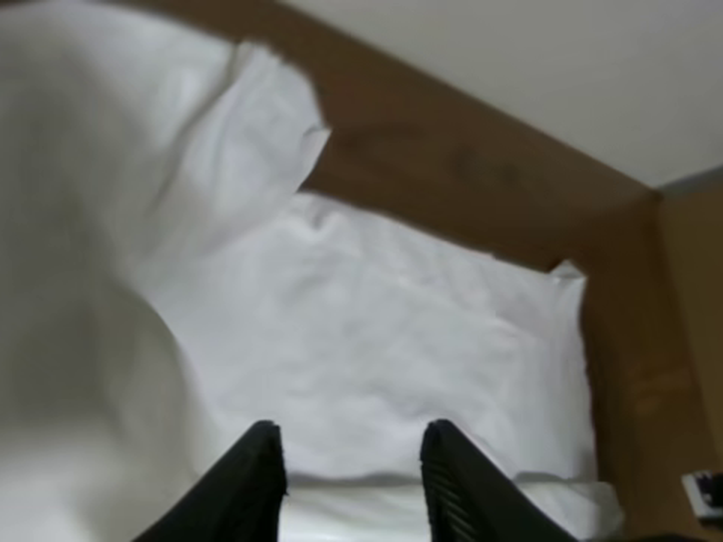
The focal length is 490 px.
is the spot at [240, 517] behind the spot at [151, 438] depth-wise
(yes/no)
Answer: No.
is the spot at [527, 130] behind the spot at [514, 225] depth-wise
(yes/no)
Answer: Yes.
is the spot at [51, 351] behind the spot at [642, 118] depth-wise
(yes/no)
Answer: No.
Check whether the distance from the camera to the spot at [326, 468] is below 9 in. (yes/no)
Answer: No.
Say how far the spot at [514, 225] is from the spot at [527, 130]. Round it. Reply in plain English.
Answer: ~6 in
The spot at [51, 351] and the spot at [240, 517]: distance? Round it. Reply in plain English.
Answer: That's roughly 8 in.
